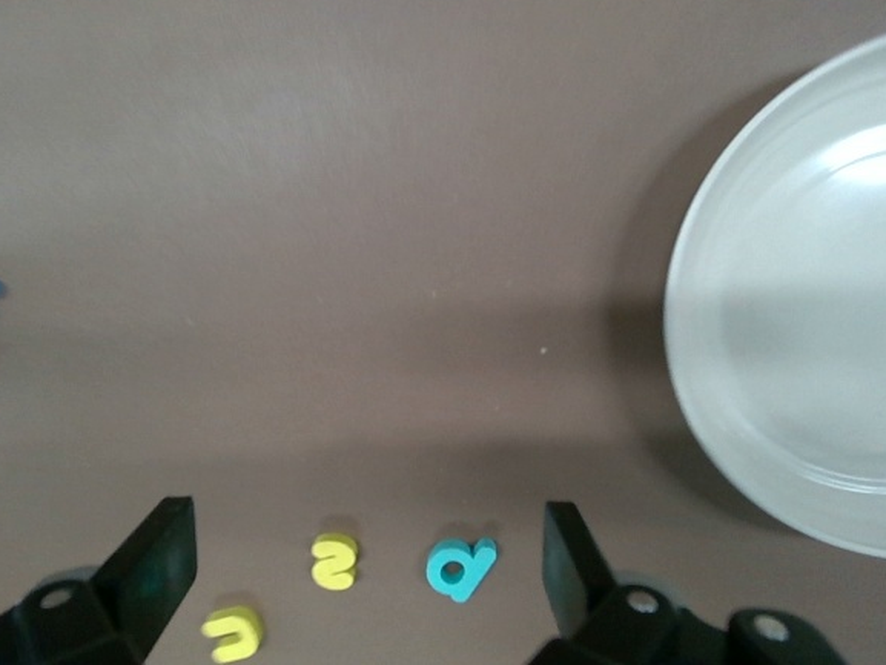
Along the approach axis only, how far from the fingertips to the plate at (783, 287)? No need to be exact.
8 cm
sideways move needed to align with the plate? No need to be exact.
right 16 cm
how far is the plate off the gripper line vertically in the hand cam
No need to be exact.
up 6 cm
